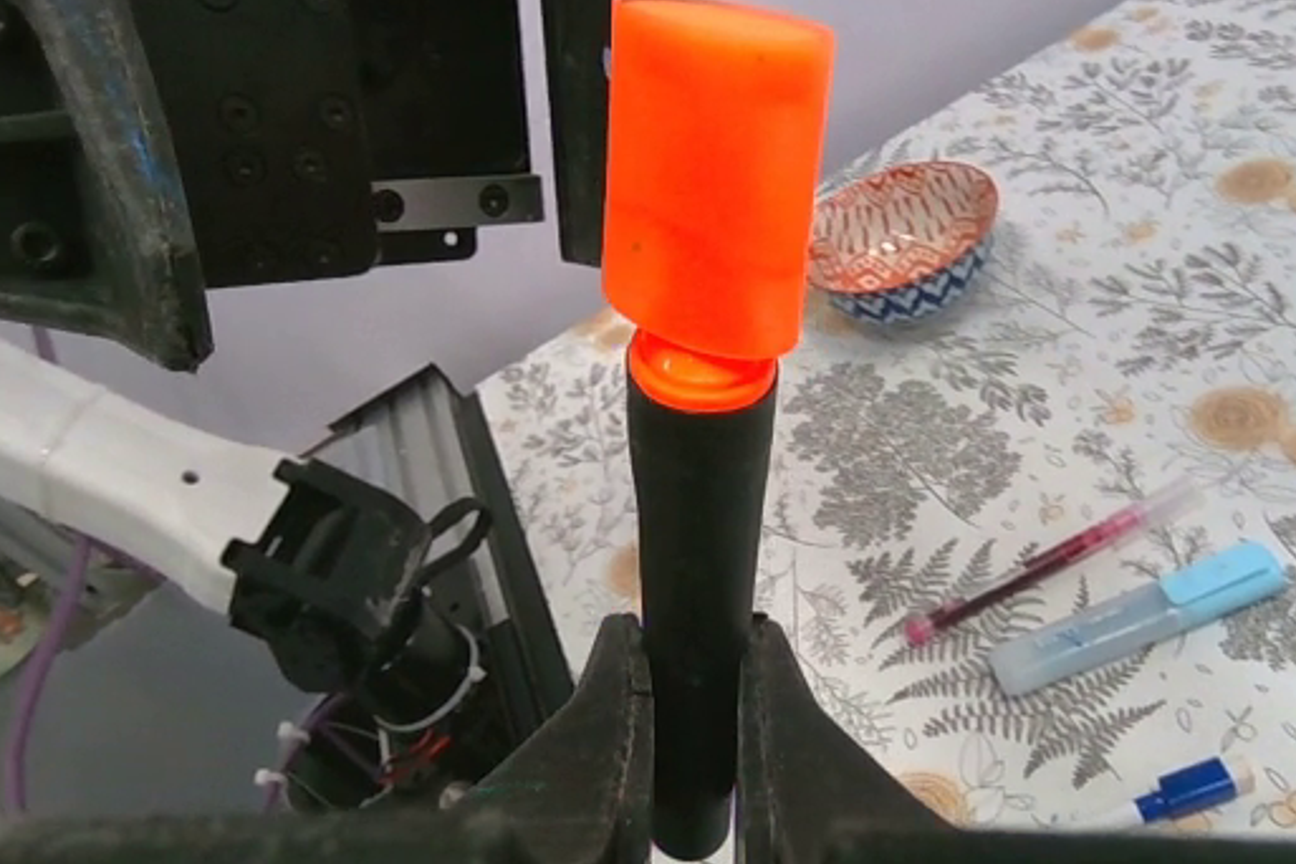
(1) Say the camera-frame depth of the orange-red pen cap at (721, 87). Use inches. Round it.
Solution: 3 in from the camera.
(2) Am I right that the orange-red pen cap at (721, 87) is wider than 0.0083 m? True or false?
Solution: true
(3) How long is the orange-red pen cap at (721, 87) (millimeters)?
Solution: Somewhere around 30 mm.
